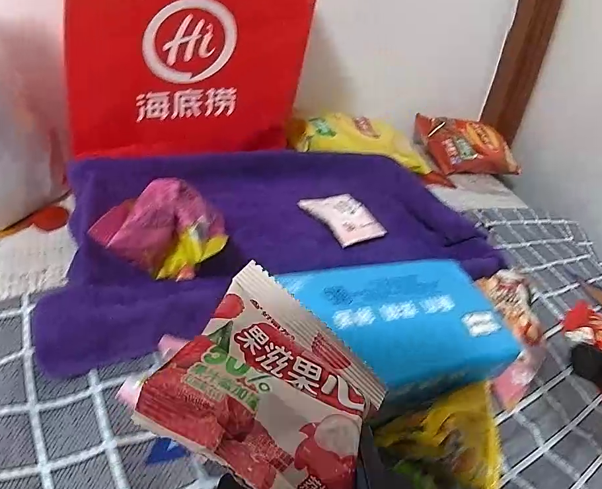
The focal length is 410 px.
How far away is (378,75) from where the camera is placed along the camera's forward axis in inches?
22.86

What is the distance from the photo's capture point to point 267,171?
0.421 metres

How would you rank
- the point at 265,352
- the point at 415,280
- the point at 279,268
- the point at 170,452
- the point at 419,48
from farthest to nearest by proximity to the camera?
the point at 419,48 > the point at 279,268 > the point at 415,280 > the point at 170,452 > the point at 265,352

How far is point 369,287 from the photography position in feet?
0.753

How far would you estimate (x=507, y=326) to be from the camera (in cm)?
23.1

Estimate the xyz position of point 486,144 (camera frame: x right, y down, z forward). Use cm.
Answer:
(30.5, -18.1, 62.1)

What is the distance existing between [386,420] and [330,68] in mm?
489

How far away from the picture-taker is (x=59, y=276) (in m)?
0.280

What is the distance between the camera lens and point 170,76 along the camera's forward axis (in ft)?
1.139

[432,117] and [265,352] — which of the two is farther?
[432,117]

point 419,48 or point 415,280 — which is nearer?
point 415,280

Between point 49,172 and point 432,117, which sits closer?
point 49,172

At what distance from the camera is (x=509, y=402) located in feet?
0.811

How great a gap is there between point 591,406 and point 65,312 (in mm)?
392

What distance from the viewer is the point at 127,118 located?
1.158 ft

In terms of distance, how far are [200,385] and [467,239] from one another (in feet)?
1.085

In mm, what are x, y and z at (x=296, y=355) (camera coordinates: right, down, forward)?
(-1, 30, 107)

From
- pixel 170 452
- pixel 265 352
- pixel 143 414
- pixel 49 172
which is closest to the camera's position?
pixel 143 414

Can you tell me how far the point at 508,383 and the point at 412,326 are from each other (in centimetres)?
10.8

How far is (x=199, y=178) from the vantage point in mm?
393

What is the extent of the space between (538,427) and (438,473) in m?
0.108

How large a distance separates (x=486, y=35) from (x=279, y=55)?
46.2cm

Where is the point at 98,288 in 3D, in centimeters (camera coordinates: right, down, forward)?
(-12.2, 2.1, 22.4)
